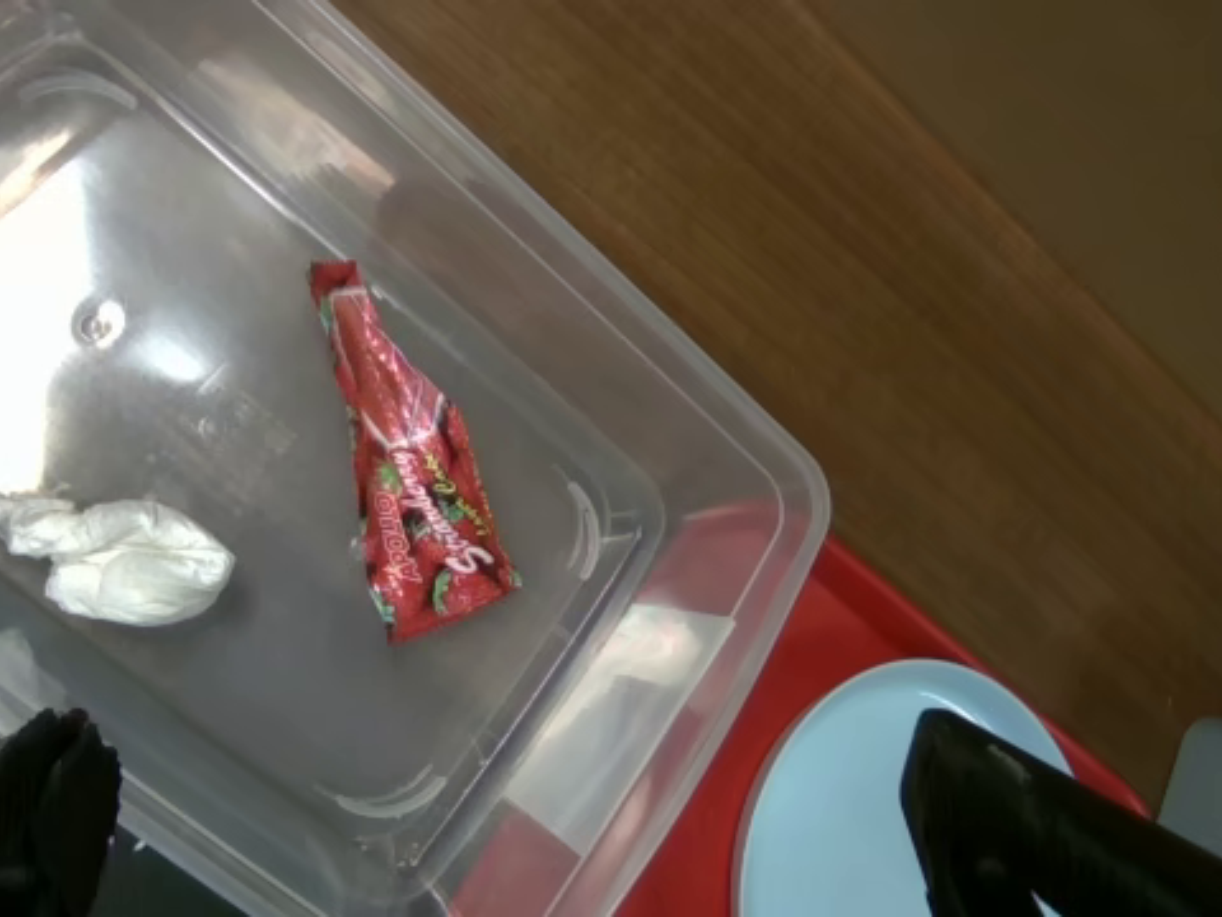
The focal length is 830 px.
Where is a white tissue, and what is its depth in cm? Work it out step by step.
Location: (138, 561)
Opposite edges: (82, 614), (89, 507)
Size in pixels = √((89 − 82)² + (614 − 507)²) = 107 px
Actual size ≈ 3.2 cm
Depth = focal length × actual size ÷ size in pixels = 830 × 3.2 ÷ 107 = 24.8 cm
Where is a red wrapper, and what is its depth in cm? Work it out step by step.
Location: (434, 551)
Opposite edges: (330, 262), (457, 619)
Size in pixels = √((457 − 330)² + (619 − 262)²) = 379 px
Actual size ≈ 13.6 cm
Depth = focal length × actual size ÷ size in pixels = 830 × 13.6 ÷ 379 = 29.8 cm
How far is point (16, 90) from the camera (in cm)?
28.9
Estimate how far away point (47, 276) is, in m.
0.282
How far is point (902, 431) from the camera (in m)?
0.397
